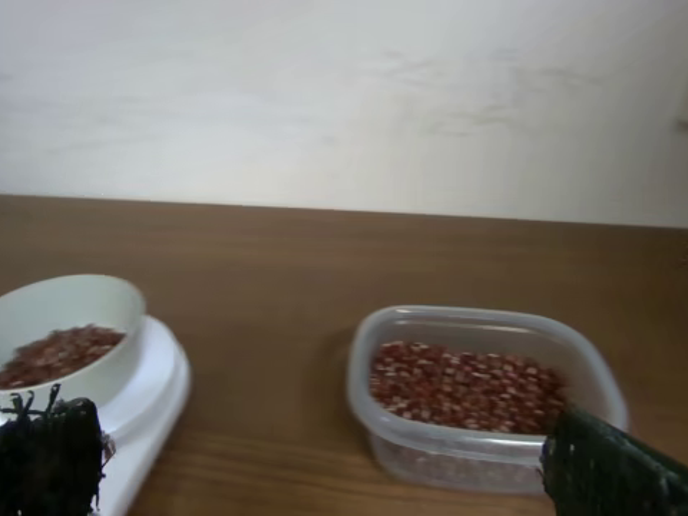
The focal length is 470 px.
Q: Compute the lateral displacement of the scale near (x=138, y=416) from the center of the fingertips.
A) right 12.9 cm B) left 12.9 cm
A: B
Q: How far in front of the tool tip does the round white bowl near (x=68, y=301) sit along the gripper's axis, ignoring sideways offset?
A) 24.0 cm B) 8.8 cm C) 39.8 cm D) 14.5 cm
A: A
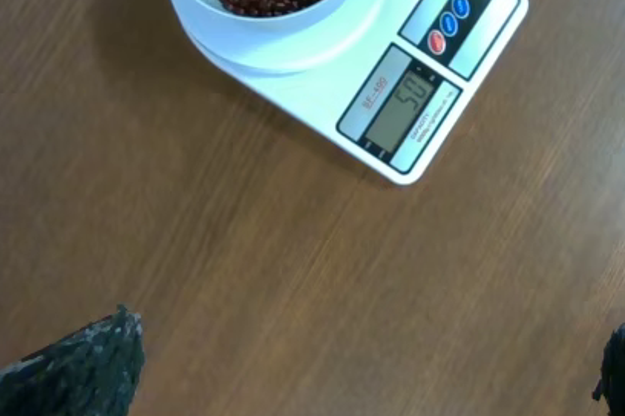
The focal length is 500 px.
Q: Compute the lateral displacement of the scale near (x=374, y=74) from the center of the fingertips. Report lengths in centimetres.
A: left 0.4 cm
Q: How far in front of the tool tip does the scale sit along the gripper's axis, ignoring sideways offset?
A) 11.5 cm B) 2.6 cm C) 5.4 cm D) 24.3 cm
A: D
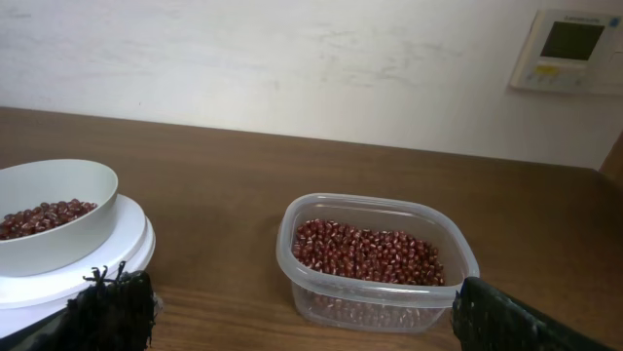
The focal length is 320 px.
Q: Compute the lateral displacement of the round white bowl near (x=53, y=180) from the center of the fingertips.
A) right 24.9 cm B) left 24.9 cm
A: B
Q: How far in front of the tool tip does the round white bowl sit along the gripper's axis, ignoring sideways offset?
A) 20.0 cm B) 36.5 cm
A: A
